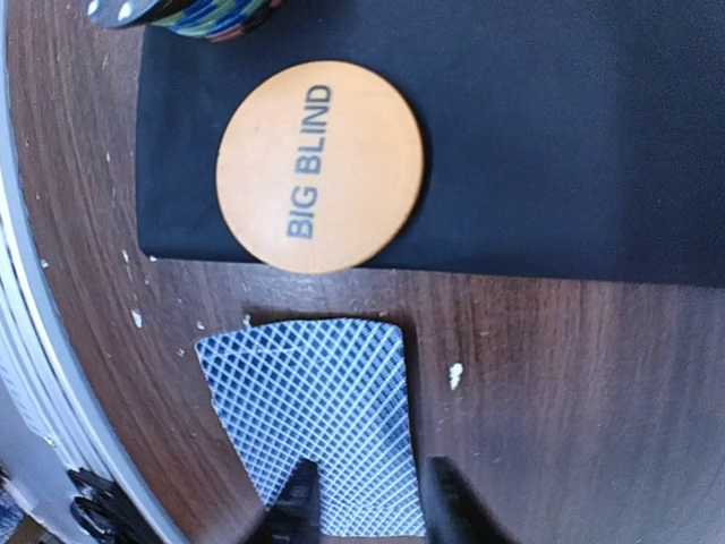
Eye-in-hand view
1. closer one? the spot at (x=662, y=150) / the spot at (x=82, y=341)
The spot at (x=662, y=150)
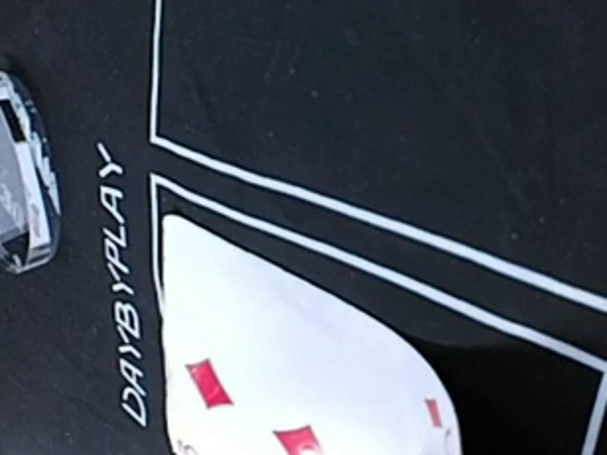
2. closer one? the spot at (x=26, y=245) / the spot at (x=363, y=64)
The spot at (x=363, y=64)
